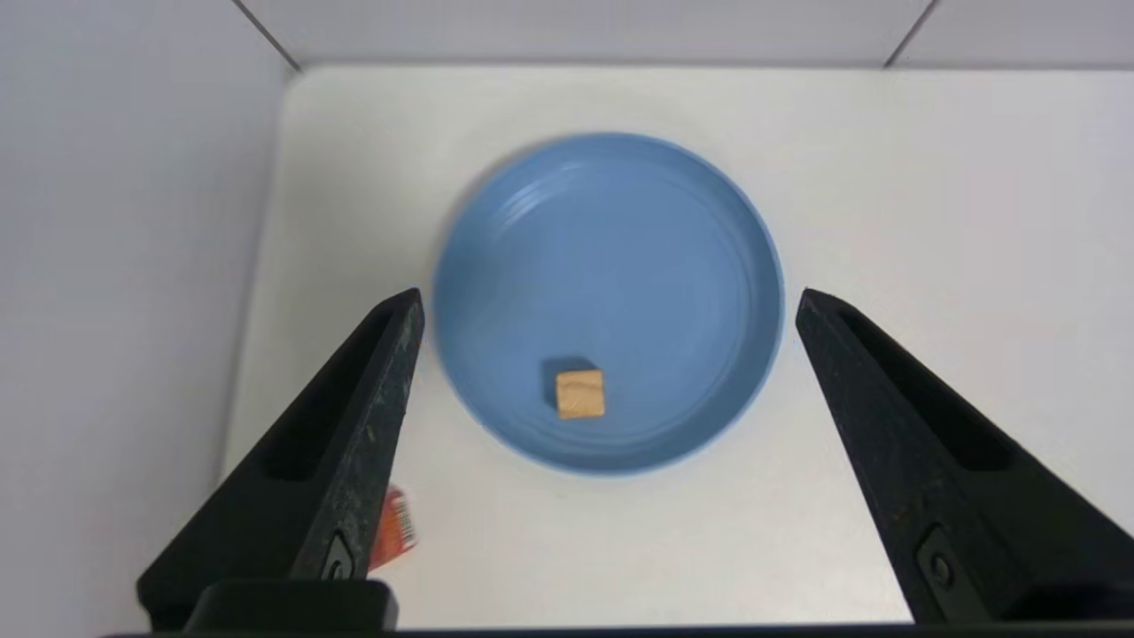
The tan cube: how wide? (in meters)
0.026
